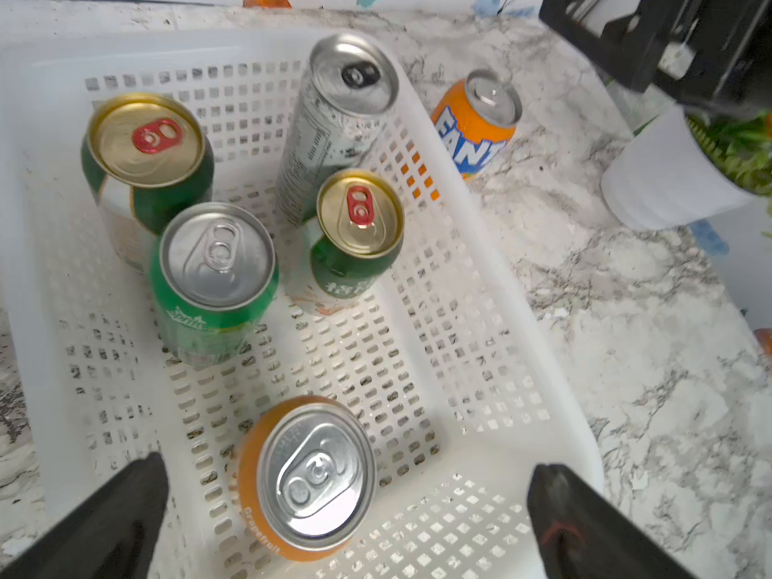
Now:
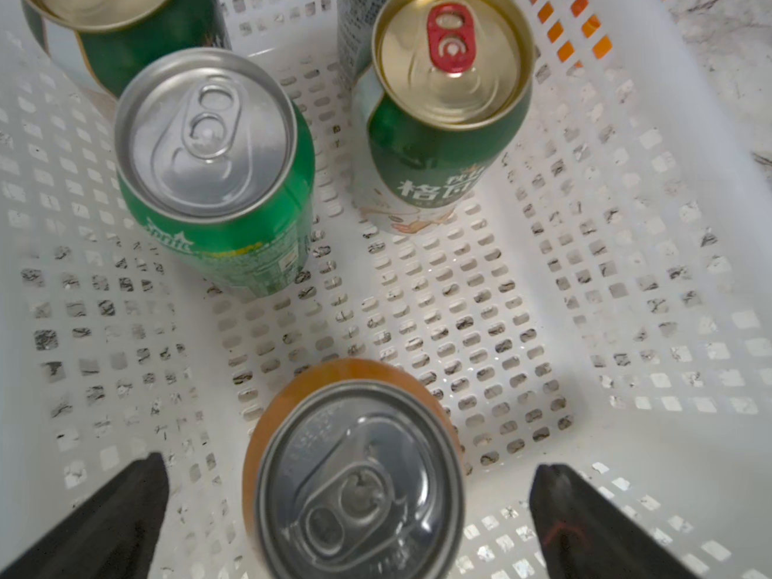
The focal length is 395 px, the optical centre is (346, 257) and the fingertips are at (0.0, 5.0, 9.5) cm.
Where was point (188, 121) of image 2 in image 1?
[207, 246]
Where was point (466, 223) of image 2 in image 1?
[365, 307]
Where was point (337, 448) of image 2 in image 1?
[304, 443]
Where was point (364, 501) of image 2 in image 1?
[320, 475]
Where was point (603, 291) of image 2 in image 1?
[452, 354]
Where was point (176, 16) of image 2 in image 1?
[195, 181]
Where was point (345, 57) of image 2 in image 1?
[285, 192]
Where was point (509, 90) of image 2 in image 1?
[392, 235]
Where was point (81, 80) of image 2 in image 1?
[117, 210]
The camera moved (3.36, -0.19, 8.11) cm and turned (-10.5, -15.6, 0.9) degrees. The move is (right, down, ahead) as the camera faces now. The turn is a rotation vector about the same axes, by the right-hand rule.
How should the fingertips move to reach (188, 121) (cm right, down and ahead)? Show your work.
Same point in image 1: (207, 246)
Lens distortion: small
Without the rotation = (207, 246) rotated by (10.5, 15.6, -0.9) degrees = (318, 176)
Disparity in x = 318 - 188 = 130 px
Pixels from centre = 318 - 346 = -28 px
Depth = (focal length * move right - pixels from centre * move ahead) / disparity = (395 * 3.36 - (-28) * 8.11) / 130 = (1327.2 - (-227.08)) / 130 = 1554.28 / 130 = 12.0 cm
Right of the camera ~ -4.8 cm
Down from the camera ~ -3.9 cm
Offset = (right, down, depth) - fingertips = (-4.8, -3.9, 12.0) - (0.0, 5.0, 9.5) = (-4.8, -8.9, 2.5) cm
Would closing now pinch that exact spot? no
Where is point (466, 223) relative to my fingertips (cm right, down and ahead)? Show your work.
Same point in image 1: (365, 307)
Lens distortion: small
Without the rotation = (365, 307) rotated by (10.5, 15.6, -0.9) degrees = (477, 233)
Disparity in x = 477 - 466 = 11 px
Pixels from centre = 477 - 346 = 131 px
Depth = (focal length * move right - pixels from centre * move ahead) / disparity = (395 * 3.36 - 131 * 8.11) / 11 = (1327.2 - 1062.41) / 11 = 264.79 / 11 = 24.1 cm
Right of the camera = (x - centre x) * depth / focal length = (466 - 346) * 24.1 / 395 = 7.3 cm
Down from the camera = (y - centre y) * depth / focal length = (223 - 257) * 24.1 / 395 = -2.1 cm
Offset = (right, down, depth) - fingertips = (7.3, -2.1, 24.1) - (0.0, 5.0, 9.5) = (7.3, -7.1, 14.6) cm
Would closing now pinch that exact spot? no
